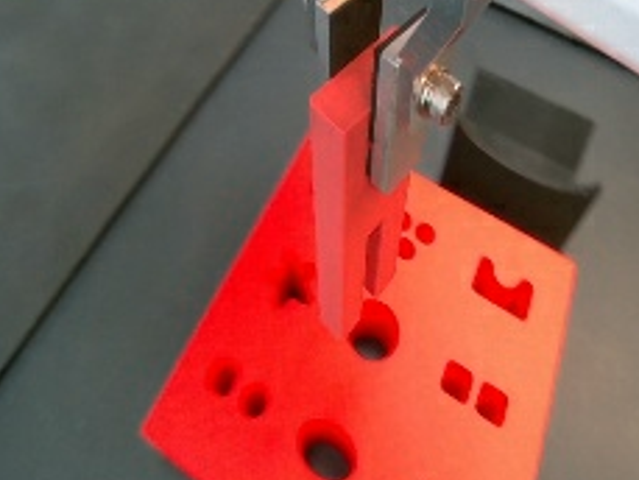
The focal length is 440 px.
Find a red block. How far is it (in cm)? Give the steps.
Location: (417, 431)
Edge pixels: (219, 294), (536, 470)
Apparent size = sqrt((536 - 219)**2 + (470 - 294)**2) = 363 px
Actual size ~ 22.5 cm
Distance = focal length * actual size / apparent size = 440 * 22.5 / 363 = 27.3 cm
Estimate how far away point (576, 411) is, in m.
0.332
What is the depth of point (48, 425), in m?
0.318
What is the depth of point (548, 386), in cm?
29.2
